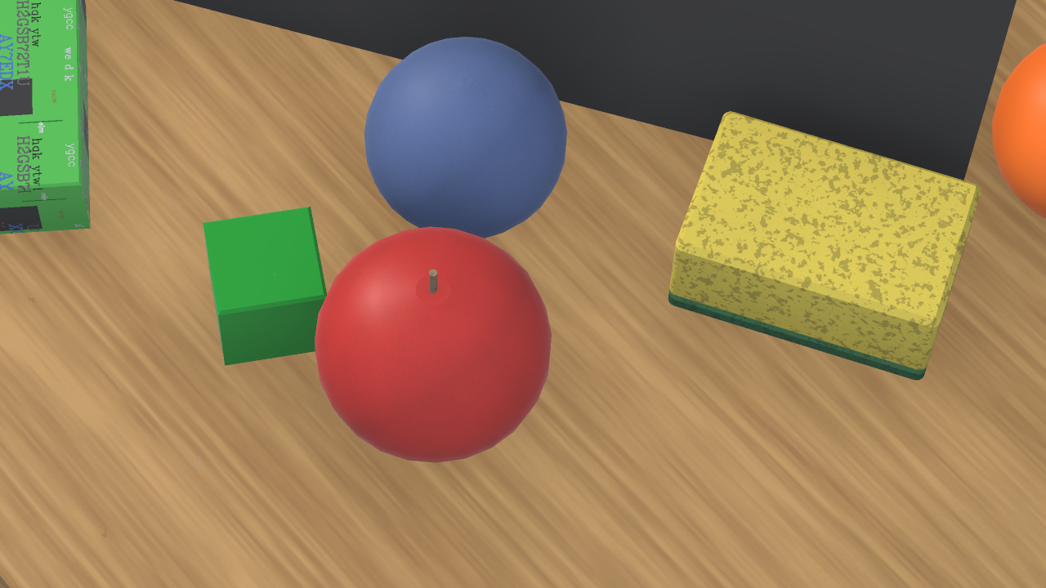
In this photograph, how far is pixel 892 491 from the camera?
36.69 inches

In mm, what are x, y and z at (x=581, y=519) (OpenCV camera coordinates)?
(19, 72, 924)

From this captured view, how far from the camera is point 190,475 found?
92.9 centimetres

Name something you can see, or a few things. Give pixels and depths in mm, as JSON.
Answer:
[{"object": "sponge", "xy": [822, 244], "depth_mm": 933}, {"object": "ball", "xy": [466, 136], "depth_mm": 923}]

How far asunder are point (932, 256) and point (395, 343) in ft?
0.590

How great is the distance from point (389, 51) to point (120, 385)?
6.16 inches

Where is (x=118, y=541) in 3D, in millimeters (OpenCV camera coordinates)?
(-128, 78, 916)

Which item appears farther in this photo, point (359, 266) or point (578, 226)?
point (578, 226)

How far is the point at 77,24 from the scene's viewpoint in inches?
38.62

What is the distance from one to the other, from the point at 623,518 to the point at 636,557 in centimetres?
1.4

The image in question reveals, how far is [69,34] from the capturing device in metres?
0.978

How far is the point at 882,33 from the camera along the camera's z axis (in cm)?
92.0

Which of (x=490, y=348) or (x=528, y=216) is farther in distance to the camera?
(x=528, y=216)

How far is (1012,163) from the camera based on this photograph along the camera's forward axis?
3.133 feet

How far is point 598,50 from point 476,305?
5.05 inches

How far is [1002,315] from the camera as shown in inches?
38.03

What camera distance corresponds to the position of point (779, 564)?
0.918 meters
